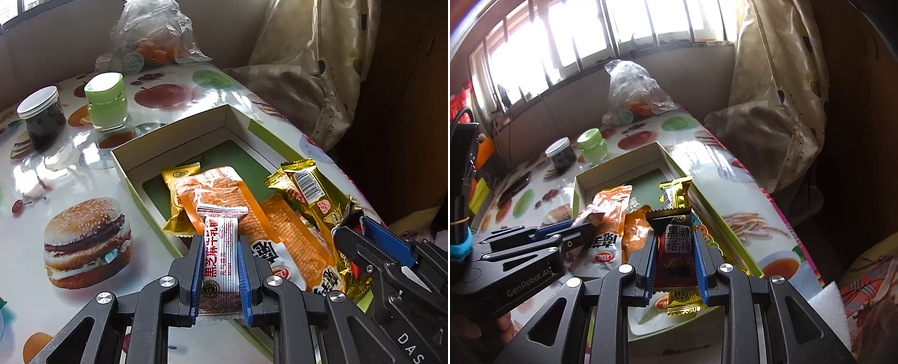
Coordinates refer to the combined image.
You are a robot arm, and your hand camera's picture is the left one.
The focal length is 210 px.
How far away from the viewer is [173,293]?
0.07 metres

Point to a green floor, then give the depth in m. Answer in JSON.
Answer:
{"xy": [244, 165], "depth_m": 0.224}

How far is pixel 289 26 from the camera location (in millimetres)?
494

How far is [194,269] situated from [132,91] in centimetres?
32.4

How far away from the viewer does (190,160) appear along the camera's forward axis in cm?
21.6

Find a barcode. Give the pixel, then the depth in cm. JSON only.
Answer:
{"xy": [306, 184], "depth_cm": 16.6}

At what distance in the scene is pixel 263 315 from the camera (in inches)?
2.52

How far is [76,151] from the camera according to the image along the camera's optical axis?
0.678 feet

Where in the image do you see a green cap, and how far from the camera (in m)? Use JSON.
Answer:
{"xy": [106, 101], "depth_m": 0.204}

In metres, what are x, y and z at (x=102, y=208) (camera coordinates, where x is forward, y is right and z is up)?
(0.168, -0.113, -0.024)

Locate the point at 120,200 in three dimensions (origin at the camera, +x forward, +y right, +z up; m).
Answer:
(0.178, -0.097, -0.017)

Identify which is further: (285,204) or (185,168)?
(185,168)

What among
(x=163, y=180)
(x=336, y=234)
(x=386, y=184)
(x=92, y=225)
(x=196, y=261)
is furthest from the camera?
(x=386, y=184)

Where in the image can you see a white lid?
(38, 100)

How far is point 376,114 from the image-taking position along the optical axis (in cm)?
58.4

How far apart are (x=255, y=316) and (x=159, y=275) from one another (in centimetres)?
10.3

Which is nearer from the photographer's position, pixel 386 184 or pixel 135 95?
pixel 135 95

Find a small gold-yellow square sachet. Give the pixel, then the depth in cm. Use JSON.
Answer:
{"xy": [177, 174], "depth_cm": 18.6}

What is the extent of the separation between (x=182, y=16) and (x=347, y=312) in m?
0.44

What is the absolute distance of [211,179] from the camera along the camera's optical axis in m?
0.17

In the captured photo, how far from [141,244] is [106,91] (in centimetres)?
17.6

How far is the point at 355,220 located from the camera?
0.400ft
